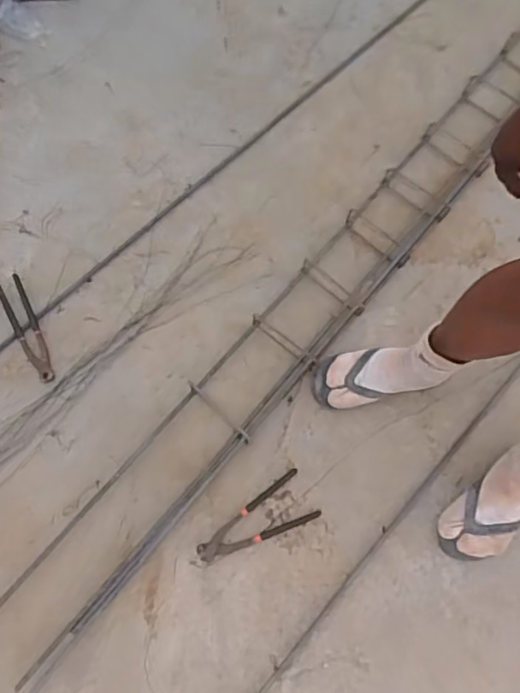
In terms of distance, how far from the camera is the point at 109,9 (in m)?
1.36

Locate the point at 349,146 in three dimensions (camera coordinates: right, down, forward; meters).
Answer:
(0.197, -0.462, 1.344)

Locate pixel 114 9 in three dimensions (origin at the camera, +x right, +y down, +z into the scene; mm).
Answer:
(-359, -821, 1369)

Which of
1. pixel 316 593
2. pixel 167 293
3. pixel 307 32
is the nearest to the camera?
pixel 316 593

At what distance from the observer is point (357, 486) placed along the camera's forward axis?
1.11 metres

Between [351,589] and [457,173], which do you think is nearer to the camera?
[351,589]

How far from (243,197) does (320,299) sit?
0.28 metres

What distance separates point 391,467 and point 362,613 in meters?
0.26

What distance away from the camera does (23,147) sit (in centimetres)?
124.8

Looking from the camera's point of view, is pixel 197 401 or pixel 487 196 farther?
pixel 487 196

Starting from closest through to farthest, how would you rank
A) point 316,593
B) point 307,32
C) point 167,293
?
point 316,593 < point 167,293 < point 307,32

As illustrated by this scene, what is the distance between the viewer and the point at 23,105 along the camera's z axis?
1.29m

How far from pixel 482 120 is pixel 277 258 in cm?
56.5

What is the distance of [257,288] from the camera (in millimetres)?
1221

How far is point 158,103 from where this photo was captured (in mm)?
1318

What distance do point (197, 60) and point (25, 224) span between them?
0.57 m

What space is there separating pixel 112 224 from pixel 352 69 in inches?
26.56

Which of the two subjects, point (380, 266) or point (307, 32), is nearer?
point (380, 266)

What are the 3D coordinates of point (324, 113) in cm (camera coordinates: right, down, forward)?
(14.1, -54.0, 134.3)

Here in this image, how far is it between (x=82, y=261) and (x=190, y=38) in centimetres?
64.4

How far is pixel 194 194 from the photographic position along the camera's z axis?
1236mm

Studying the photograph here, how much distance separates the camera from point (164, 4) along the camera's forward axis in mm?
1407

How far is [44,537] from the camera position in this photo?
1035 millimetres
